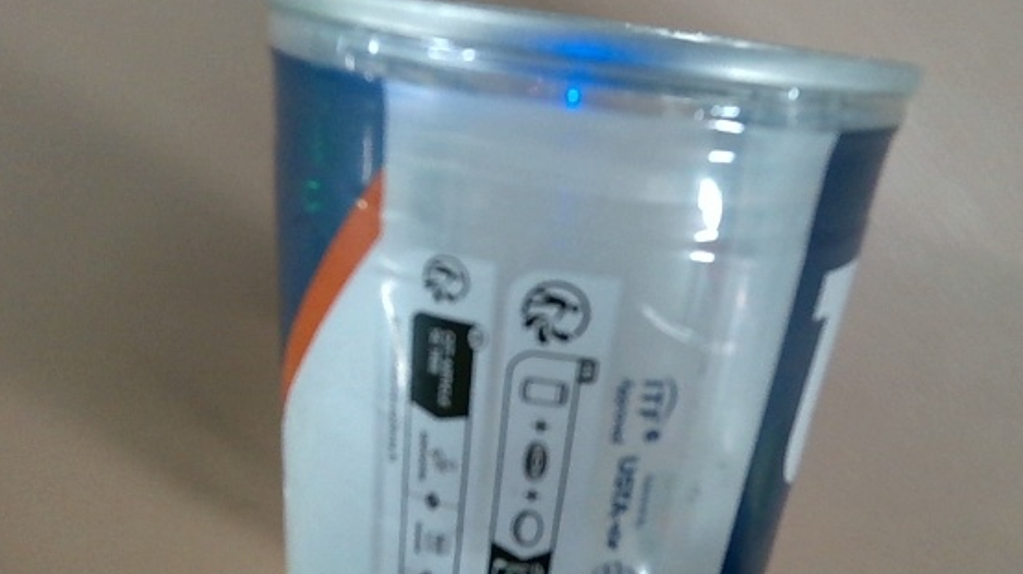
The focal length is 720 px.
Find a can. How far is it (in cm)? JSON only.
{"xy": [573, 235], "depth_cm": 7.6}
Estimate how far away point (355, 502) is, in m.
0.087
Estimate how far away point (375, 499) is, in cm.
8.5
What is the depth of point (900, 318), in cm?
22.8
